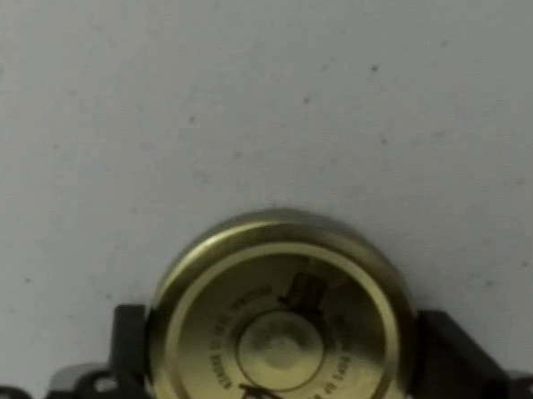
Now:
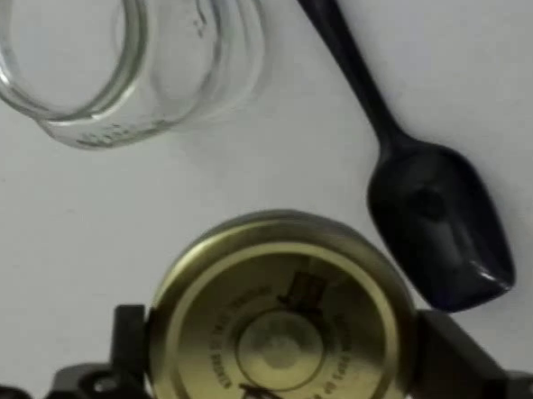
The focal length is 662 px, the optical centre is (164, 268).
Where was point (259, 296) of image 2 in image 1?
moved
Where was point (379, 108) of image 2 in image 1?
out of view
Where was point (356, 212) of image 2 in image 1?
out of view
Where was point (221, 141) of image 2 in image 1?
out of view
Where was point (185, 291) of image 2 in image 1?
moved
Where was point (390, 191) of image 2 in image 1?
out of view
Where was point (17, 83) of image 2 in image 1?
out of view
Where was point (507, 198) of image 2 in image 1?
out of view
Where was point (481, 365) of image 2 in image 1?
on the gripper
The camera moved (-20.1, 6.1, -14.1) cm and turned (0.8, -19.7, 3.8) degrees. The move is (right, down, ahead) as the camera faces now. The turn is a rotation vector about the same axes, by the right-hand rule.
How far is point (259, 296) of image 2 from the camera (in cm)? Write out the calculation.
Same point in image 1: it moved, so can't triangulate
Depth ≈ 15.3 cm
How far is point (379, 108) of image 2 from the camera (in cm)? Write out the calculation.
Same point in image 1: out of view, so can't triangulate
Depth ≈ 33.7 cm
